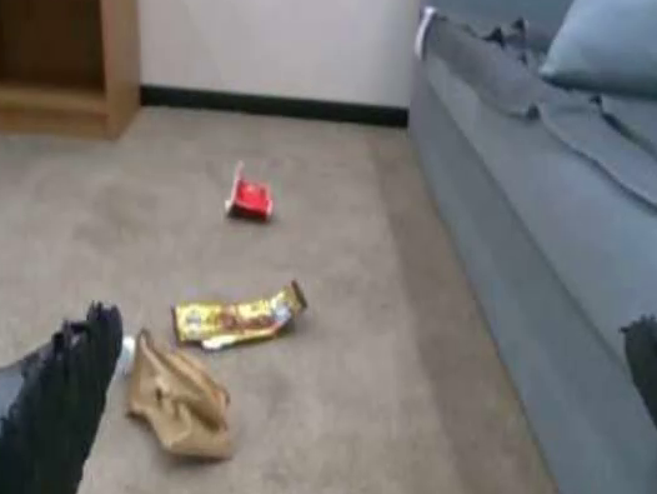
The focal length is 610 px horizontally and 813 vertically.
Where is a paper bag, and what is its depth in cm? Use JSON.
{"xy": [181, 398], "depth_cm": 70.8}
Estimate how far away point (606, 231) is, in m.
0.58
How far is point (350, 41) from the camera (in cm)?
180.5
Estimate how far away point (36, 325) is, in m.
0.90
